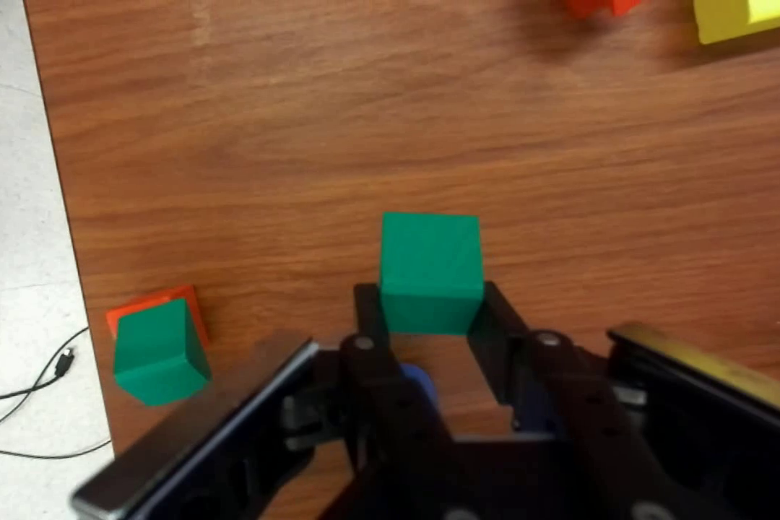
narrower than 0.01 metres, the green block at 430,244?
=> No
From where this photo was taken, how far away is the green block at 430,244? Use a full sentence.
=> The depth of the green block at 430,244 is 0.18 metres.
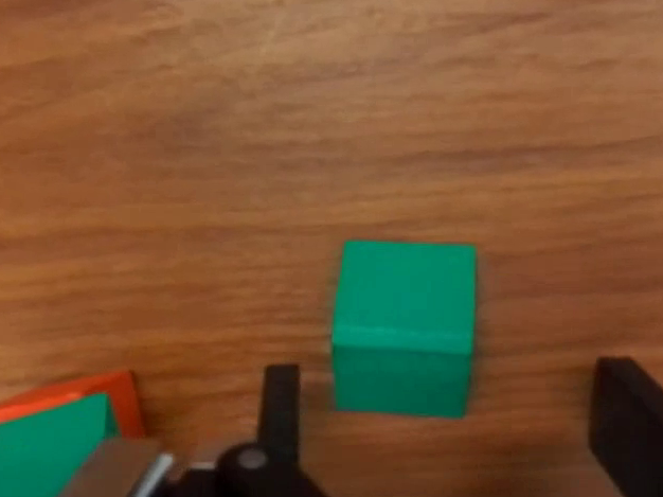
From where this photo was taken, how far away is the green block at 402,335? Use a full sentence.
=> The depth of the green block at 402,335 is 0.17 metres.
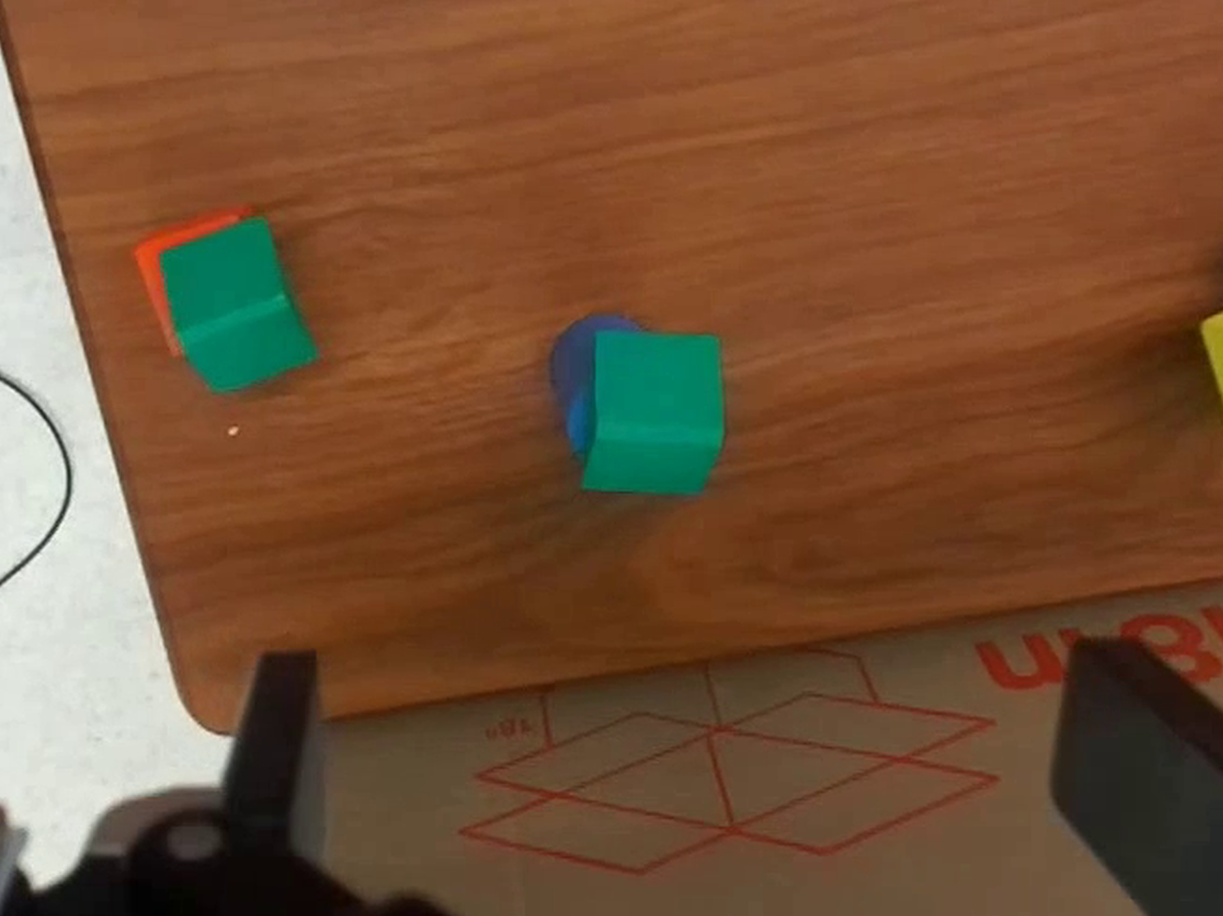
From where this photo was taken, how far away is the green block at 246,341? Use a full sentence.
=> The depth of the green block at 246,341 is 0.35 metres.
